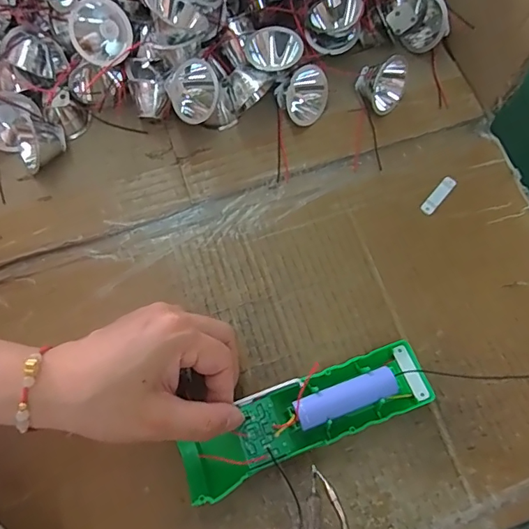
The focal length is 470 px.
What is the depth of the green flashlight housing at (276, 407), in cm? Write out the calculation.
Endpoints: (185, 472), (419, 361)
Real size ≈ 15.9 cm
Size in the image = √((419 - 185)² + (472 - 361)²) = 259 px
Distance from the camera = focal length · real size / size in the image = 470 · 15.9 / 259 = 28.9 cm
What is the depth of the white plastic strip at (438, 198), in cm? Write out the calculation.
Endpoints: (452, 178), (423, 213)
Real size ≈ 3.4 cm
Size in the image = √((452 - 423)² + (213 - 178)²) = 45 px
Distance from the camera = focal length · real size / size in the image = 470 · 3.4 / 45 = 35.5 cm
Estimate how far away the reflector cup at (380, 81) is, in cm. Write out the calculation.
Endpoints: (384, 61), (384, 115)
Real size ≈ 4.2 cm
Size in the image = 115 - 61 = 54 px
Distance from the camera = focal length · real size / size in the image = 470 · 4.2 / 54 = 36.6 cm
